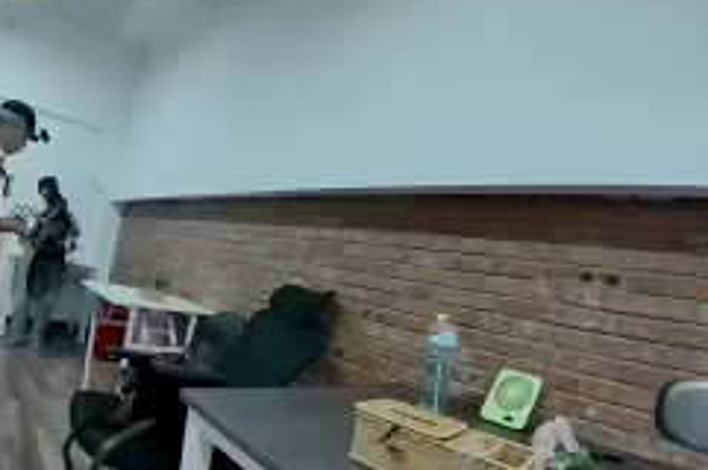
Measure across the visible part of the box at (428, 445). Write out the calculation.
True size ≈ 31.7 cm
Opposite edges: (352, 430), (534, 467)
Size in pixels = √((534 − 352)² + (467 − 430)²) = 186 px
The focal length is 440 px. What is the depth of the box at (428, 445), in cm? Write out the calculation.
Distance = focal length × true size ÷ size in pixels = 440 × 31.7 ÷ 186 = 75.0 cm
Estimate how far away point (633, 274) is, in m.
1.084
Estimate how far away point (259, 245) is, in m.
2.346
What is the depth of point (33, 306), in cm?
325.0
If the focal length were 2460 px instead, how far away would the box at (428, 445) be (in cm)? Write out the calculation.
Distance = focal length × true size ÷ size in pixels = 2460 × 31.7 ÷ 186 = 419.3 cm
